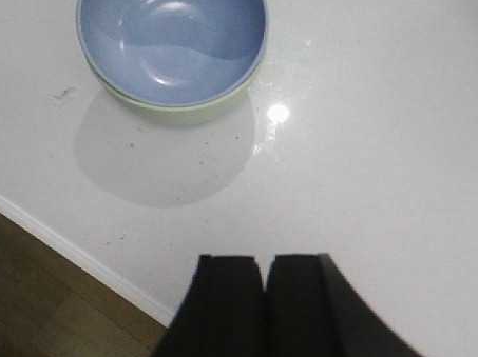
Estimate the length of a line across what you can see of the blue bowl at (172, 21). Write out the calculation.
Physical size ~ 13.4 cm
Edge pixels: (77, 21), (266, 21)
Apparent size = 266 - 77 = 189 px
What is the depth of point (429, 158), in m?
0.419
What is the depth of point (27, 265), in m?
1.087
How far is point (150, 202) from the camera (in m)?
0.386
